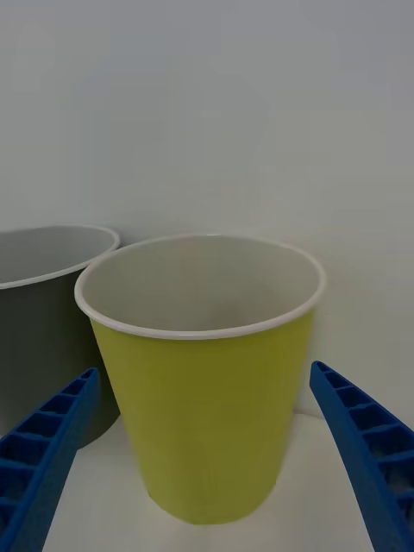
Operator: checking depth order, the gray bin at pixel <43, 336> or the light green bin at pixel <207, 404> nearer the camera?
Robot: The light green bin
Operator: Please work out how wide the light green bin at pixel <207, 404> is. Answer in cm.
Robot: Roughly 17.2cm
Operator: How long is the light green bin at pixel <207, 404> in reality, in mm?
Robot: Roughly 276mm
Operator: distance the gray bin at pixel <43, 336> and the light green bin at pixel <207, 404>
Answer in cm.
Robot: Roughly 17.4cm
